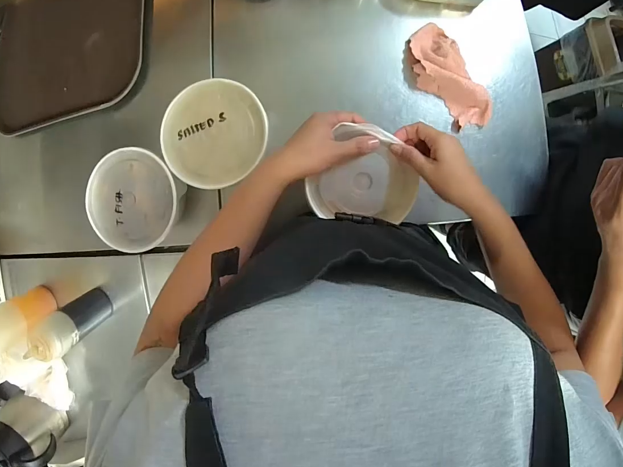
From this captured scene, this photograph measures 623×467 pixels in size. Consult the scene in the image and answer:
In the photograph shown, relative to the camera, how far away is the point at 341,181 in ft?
1.36

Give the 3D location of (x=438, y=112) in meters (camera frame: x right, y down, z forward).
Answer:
(0.195, -0.183, 0.489)

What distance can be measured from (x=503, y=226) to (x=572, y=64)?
1194mm

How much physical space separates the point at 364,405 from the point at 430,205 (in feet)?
1.29

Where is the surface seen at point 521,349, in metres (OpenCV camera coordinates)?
(0.126, 0.071, 0.175)

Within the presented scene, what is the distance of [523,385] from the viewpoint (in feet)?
0.53

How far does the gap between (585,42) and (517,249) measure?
3.935 ft

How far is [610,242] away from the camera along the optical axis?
9.36 inches

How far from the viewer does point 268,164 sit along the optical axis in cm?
38.2

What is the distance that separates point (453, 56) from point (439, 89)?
0.06 meters

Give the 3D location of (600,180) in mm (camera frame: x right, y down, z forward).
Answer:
(283, -46, 251)

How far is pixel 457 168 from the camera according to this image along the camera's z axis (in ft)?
1.14

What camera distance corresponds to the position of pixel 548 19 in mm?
1285

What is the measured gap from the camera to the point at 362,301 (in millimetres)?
212

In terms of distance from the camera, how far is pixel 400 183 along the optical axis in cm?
41.4

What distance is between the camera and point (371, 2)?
50.2cm
